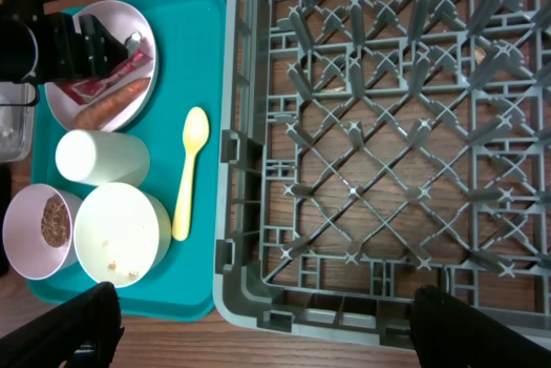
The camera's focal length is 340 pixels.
<question>If this photo were printed on thin paper and viewed from the front, which side would the cup be on, right or left?</question>
<answer>left</answer>
<question>If the red wrapper were slid straight up to the top edge of the photo, would it still be in the right half?</question>
<answer>no</answer>
<question>Would someone who claims the grey dish rack seen at (378, 57) lies right of the image centre be mistaken?</question>
<answer>no</answer>
<question>Which half of the photo could be discarded by mistake without losing the cup, left or right?</question>
<answer>right</answer>
<question>In an image editor, if I drag the red wrapper horizontally until it overlaps the gripper, which direction, left or right, do I drag?</question>
<answer>right</answer>
<question>Scrolling through this picture from its upper end, which of the cup or the red wrapper do you come across first?</question>
<answer>the red wrapper</answer>
